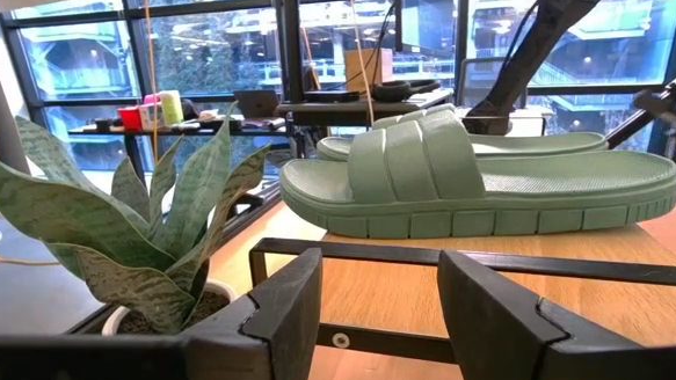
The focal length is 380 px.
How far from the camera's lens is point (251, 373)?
0.05 meters

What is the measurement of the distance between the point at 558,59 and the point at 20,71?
4566 mm

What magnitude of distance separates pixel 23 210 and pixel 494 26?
3.00m

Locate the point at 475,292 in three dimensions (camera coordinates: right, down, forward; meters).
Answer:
(0.030, 0.022, 0.079)

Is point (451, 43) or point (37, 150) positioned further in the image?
point (451, 43)

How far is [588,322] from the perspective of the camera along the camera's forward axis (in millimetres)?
63

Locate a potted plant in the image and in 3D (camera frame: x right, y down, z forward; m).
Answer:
[113, 231], at (-0.132, 0.024, 0.223)

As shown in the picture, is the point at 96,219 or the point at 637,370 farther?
the point at 96,219

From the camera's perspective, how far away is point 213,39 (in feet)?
10.60

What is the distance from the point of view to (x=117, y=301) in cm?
23.8

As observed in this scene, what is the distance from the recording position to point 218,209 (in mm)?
242

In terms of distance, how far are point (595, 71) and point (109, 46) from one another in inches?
157.28

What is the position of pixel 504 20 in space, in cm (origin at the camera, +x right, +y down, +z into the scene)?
(117.3, -119.1, 261.7)

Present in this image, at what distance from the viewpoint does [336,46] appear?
9.880 feet

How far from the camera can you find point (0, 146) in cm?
290.7

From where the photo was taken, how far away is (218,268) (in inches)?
19.52

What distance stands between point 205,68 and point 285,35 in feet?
8.02

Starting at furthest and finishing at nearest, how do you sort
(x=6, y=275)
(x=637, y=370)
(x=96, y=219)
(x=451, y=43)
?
(x=451, y=43) > (x=6, y=275) > (x=96, y=219) > (x=637, y=370)
